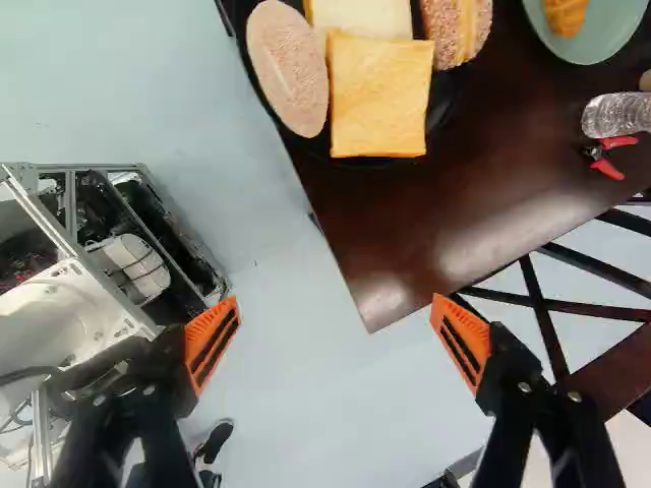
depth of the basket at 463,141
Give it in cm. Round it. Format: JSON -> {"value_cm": null}
Can you tell me which is farther away, the spot at 593,117 or the spot at 254,230? Format: JSON -> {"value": "spot at 254,230"}
Is the table at 447,215 at less than 10 centimetres from the camera? Format: JSON -> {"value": false}
Estimate how far from the lens the golden croissant is. Give it in cm. Round it. Format: JSON -> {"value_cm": 27}
Locate a pale green plate with one point. Format: JSON -> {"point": [597, 42]}
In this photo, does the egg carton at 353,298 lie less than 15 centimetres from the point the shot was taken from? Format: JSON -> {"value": null}
closer one? the spot at 452,114 / the spot at 113,106
Format: JSON -> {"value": "spot at 452,114"}
